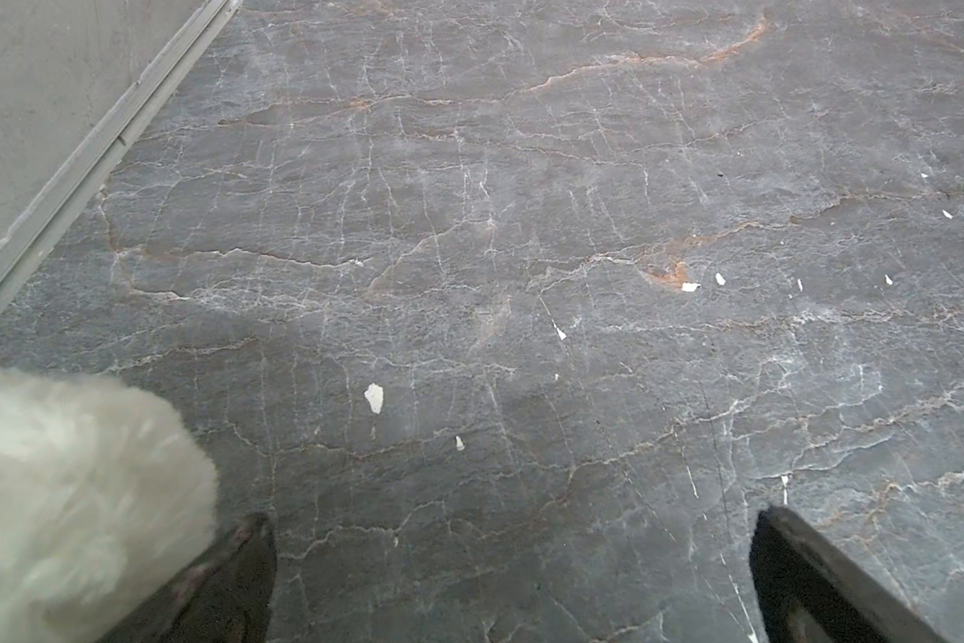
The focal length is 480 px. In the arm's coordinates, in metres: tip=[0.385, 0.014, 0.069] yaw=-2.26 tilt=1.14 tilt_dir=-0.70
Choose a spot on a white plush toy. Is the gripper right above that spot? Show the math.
White plush toy: at (22, 498)
Spot straight below the gripper: (512, 597)
Gap right in the picture ≈ -0.078 m
Gap up in the picture ≈ 0.004 m
Picture right, in the arm's axes = (cos(yaw), sin(yaw)) = (cos(-2.26), sin(-2.26)) = (-0.636, -0.772)
Picture up, in the arm's axes = (-sin(yaw), cos(yaw)) = (0.772, -0.636)
Move = gap right * picture right + gap up * picture up = -0.078 * (-0.636, -0.772) + 0.004 * (0.772, -0.636) = (0.053, 0.058) m
Target = tip + move = (0.385, 0.014) + (0.053, 0.058) = (0.438, 0.072) m
Length of the move = sqrt(0.053^2 + 0.058^2) = 0.079 m
Lined up (within 0.02 m)? 0.079 >= 0.02, so no
